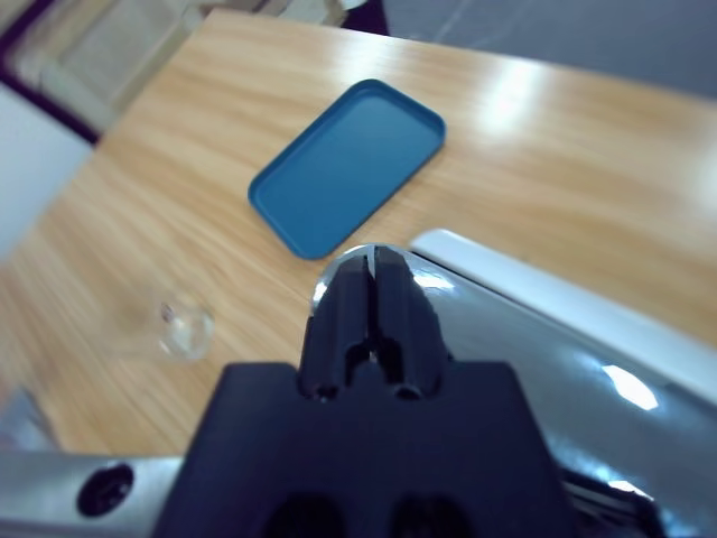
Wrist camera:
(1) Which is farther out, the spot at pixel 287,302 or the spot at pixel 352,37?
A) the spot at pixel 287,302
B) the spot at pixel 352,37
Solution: B
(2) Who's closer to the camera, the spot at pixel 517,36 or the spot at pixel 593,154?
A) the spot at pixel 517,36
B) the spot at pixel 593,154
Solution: B
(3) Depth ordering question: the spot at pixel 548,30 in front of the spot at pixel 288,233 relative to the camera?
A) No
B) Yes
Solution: A
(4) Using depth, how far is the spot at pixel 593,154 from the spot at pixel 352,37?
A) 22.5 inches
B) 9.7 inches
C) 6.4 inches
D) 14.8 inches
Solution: D
